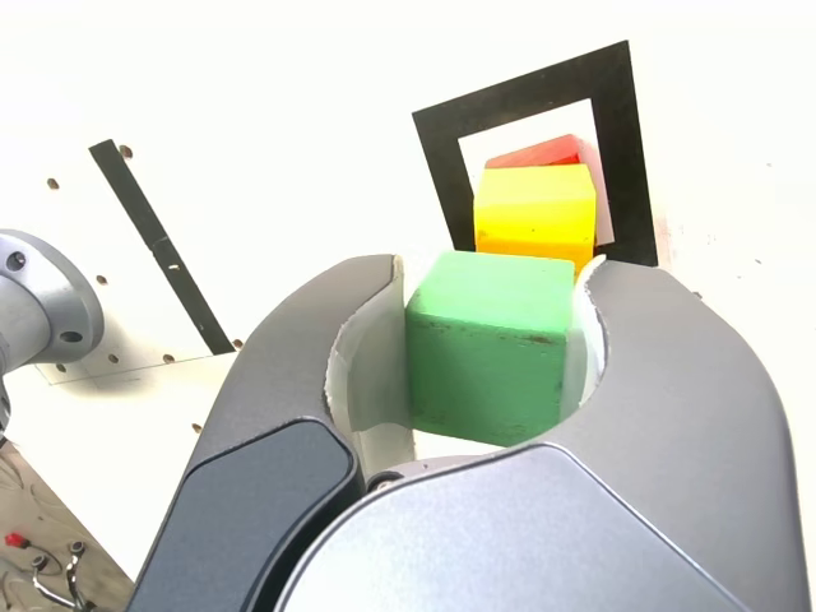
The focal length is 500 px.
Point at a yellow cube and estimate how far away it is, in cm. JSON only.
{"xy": [531, 211], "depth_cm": 16.8}
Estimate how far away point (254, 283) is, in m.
0.310
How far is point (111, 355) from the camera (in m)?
0.374
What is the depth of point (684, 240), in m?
0.239
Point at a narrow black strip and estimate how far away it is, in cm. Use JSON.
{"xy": [106, 153], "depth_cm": 28.8}
